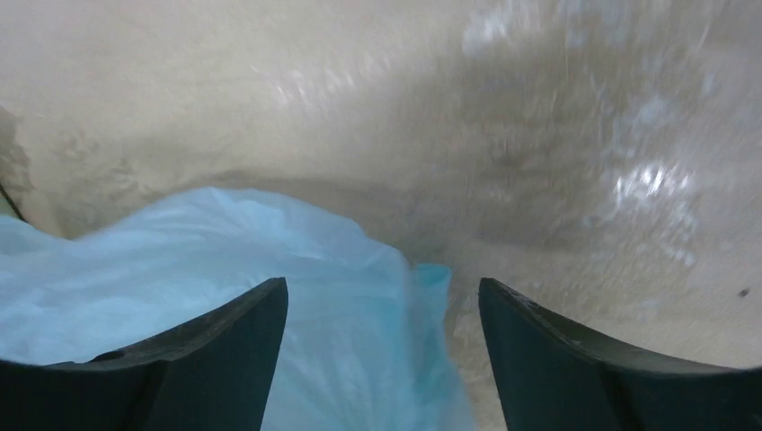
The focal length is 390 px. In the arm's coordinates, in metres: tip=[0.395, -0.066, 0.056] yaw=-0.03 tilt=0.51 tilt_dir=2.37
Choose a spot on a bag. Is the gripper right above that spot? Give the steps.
Bag: pixel (99, 289)
Going straight down, the gripper lands at: (417, 239)
Offset right in the picture ≈ -0.177 m
Offset up in the picture ≈ -0.049 m
Picture right, in the arm's axes = (cos(yaw), sin(yaw)) = (cos(-0.03), sin(-0.03)) = (1.000, -0.030)
Picture up, in the arm's axes = (-sin(yaw), cos(yaw)) = (0.030, 1.000)
Move = offset right × picture right + offset up × picture up = -0.177 × (1.000, -0.030) + (-0.049) × (0.030, 1.000) = (-0.178, -0.044) m
Goal = tip + move = (0.395, -0.066) + (-0.178, -0.044) = (0.217, -0.110) m
Length of the move = √((-0.178)² + (-0.044)²) = 0.183 m
Lined up (within 0.02 m)? 0.183 ≥ 0.02, so no
